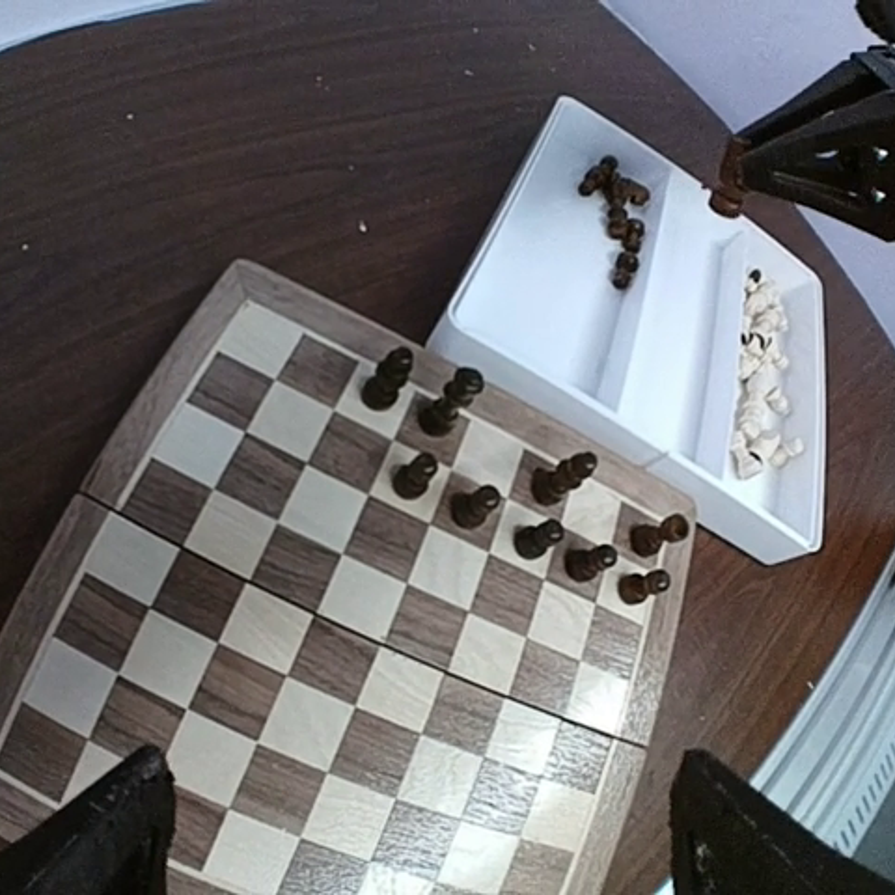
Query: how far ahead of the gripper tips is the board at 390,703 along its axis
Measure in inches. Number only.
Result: 4.8
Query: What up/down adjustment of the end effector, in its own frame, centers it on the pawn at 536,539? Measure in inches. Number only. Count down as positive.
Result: 2.2
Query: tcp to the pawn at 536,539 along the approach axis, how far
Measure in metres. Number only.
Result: 0.175
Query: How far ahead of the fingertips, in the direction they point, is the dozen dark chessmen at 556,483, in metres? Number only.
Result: 0.198
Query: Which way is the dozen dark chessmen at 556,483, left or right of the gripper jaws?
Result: right
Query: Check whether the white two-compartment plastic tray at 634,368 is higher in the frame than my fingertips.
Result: yes
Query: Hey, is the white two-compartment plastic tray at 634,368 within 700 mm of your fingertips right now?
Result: yes
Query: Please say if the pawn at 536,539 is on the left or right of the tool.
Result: right
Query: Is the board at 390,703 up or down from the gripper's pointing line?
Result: down
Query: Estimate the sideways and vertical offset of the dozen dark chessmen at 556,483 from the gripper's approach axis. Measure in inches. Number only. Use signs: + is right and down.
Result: (2.4, 1.6)
